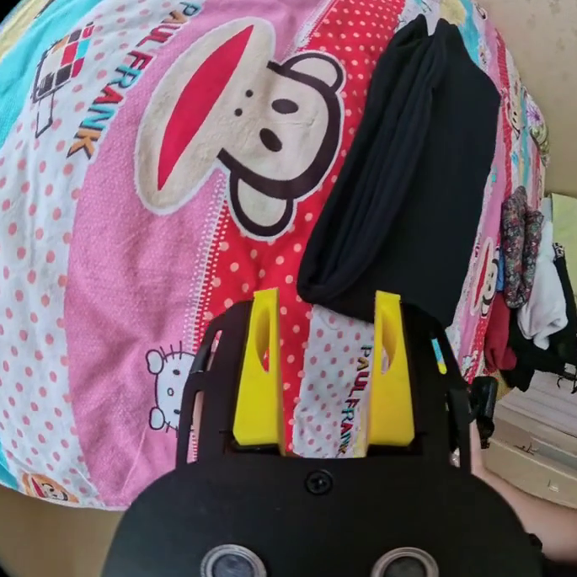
1. Which has the larger depth value, the spot at x=124, y=297 or the spot at x=266, y=216?
spot at x=266, y=216
2. Report the depth value at the spot at x=190, y=224. Measure in mm.
165
3. Compare the depth of the spot at x=510, y=248 and the spot at x=247, y=131; which is closer to the camera?
spot at x=247, y=131
4. The spot at x=190, y=224 and the spot at x=233, y=153: distance? Measure in mm.
62
5. What is the distance between the spot at x=124, y=297 and the spot at x=266, y=216, measured point to point? Measure in mm.
123
6. How far from the camera would you say the spot at x=214, y=291 is? Measure in mm.
181
7. What's the as-the-crow-flies distance from the spot at x=214, y=291 to the spot at x=247, y=131? Measure in mm.
126
